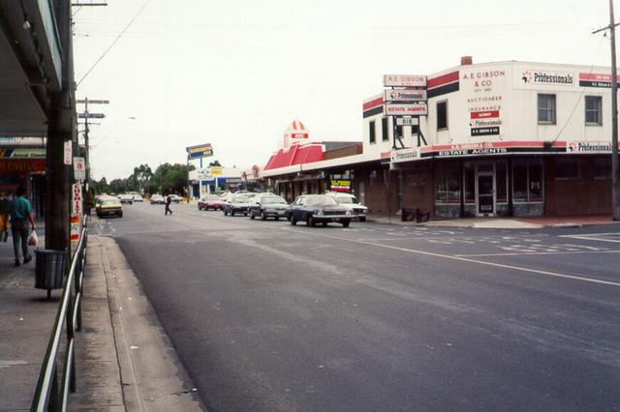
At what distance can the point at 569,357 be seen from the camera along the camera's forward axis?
646 centimetres

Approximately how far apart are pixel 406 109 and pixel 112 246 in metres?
20.0

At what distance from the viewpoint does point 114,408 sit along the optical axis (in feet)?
16.8

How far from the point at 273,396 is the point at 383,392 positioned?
949 mm

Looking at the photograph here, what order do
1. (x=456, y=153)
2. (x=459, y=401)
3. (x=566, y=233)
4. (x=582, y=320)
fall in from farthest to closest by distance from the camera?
1. (x=456, y=153)
2. (x=566, y=233)
3. (x=582, y=320)
4. (x=459, y=401)

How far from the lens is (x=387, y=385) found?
567 centimetres

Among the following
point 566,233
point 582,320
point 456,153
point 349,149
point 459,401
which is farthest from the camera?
point 349,149

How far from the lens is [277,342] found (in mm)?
7281

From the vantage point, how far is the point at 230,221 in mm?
35688

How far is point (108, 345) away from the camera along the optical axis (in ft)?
23.7

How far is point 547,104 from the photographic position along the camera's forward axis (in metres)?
32.7

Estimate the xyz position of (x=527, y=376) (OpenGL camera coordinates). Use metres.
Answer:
(2.00, -1.58, -5.84)

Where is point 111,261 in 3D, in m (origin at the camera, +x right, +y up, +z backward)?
(-5.04, -1.42, -16.11)

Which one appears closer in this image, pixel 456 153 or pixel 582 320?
pixel 582 320

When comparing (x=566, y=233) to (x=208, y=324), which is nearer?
(x=208, y=324)

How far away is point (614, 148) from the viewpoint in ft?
94.8

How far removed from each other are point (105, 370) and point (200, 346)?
4.18 feet

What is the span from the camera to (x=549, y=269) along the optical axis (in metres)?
13.1

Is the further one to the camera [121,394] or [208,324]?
[208,324]

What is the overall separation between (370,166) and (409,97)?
9139 mm

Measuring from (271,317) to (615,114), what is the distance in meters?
25.5

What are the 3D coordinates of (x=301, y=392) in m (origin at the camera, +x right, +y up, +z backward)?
(-0.07, -1.64, -5.56)

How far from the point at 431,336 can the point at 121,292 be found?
608 cm
